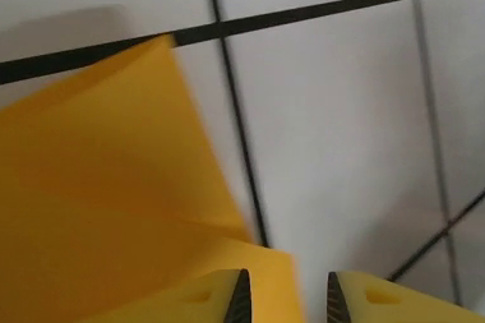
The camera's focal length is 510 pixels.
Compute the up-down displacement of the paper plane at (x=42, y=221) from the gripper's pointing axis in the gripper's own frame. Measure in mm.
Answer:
up by 18
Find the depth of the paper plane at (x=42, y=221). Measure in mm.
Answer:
85
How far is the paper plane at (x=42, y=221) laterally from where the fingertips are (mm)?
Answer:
left by 42
